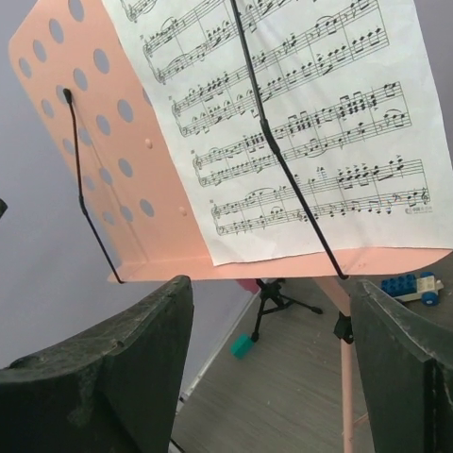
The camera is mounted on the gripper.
Should the gripper translate right or left in the image frame to decrease separation from the pink perforated music rack @ (65, 51)?
A: right
B: left
B

From the camera's view, compared with the pink perforated music rack @ (65, 51), is the page @ (338, 51) right or left?
A: left
B: right
B

in terms of distance from the camera, is the pink perforated music rack @ (65, 51) farther or closer than the page @ (338, 51)?
A: closer
B: farther
B

